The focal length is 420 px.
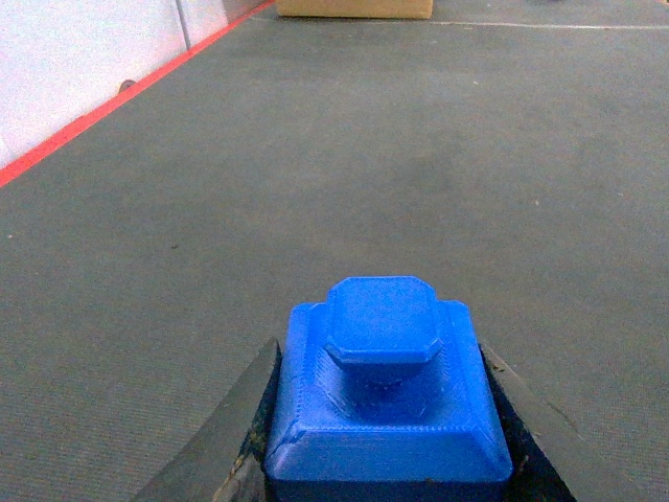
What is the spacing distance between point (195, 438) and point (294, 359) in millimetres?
24

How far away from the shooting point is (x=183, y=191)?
1.645ft

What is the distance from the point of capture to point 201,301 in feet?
1.18

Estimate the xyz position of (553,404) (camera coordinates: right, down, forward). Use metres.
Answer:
(0.138, 0.096, 0.280)

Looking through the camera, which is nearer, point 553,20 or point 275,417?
point 275,417

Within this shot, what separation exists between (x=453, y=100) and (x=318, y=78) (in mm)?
270

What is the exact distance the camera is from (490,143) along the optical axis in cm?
58.5

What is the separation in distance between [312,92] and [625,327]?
627 mm

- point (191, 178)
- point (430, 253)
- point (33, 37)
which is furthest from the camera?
point (33, 37)

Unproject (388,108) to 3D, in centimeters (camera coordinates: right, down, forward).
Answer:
(6.9, -25.2, 69.3)

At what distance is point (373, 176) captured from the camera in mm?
520

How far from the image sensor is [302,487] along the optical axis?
0.07 meters

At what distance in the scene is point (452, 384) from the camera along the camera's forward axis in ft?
0.25

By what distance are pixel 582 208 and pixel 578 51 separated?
2.213ft

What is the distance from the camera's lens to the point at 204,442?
0.07 metres

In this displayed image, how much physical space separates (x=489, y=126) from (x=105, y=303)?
1.822 feet

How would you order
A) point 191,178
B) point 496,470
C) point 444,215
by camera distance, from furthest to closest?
point 191,178, point 444,215, point 496,470

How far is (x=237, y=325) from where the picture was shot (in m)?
0.34

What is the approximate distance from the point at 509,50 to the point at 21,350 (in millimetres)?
1034

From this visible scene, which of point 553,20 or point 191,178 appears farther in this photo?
point 553,20

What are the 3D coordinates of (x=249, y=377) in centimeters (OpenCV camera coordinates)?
(-1.9, 2.2, 8.0)

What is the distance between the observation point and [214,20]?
1.13 meters

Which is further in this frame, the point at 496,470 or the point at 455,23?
the point at 455,23
